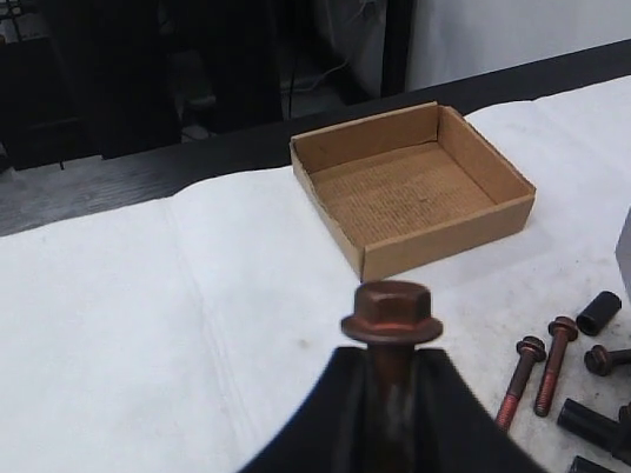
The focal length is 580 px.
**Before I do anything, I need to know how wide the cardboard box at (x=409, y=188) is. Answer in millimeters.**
Around 167 millimeters, I'd say.

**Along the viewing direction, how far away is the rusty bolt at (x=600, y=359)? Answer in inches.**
15.1 inches, roughly.

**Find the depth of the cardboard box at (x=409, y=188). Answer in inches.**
Estimated at 20.6 inches.

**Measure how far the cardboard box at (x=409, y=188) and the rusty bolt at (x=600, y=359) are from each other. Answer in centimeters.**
They're about 21.9 centimeters apart.

